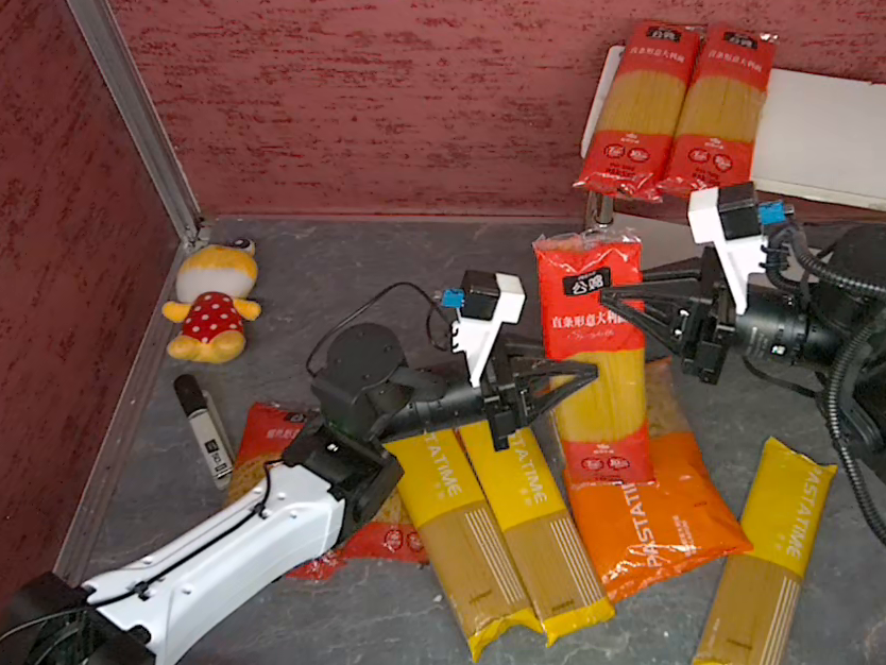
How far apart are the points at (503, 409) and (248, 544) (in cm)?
21.5
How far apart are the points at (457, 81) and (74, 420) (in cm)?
65.9
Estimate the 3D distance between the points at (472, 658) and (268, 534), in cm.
35.7
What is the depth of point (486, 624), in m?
0.80
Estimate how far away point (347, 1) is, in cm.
96.8
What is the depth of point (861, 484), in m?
0.53
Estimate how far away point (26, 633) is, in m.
0.42
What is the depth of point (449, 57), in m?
1.03
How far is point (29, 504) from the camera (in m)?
0.88
